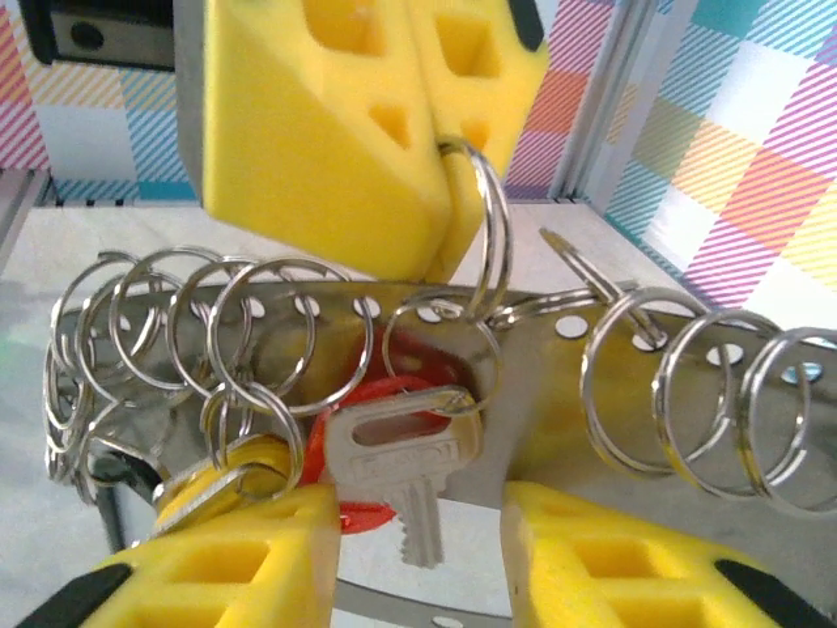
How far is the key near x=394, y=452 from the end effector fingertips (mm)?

17 mm

